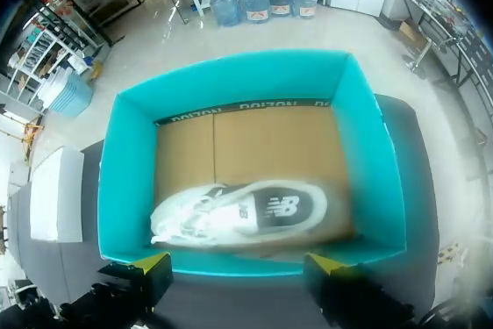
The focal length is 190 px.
Q: How far is the teal shoebox at <309, 76> located from the shoe at <213, 215>? Use meters. Answer in JSON.
A: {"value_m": 0.270}
Q: To pick up the shoe, how wide is it across? Use meters. Answer in JSON.
A: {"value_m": 0.078}
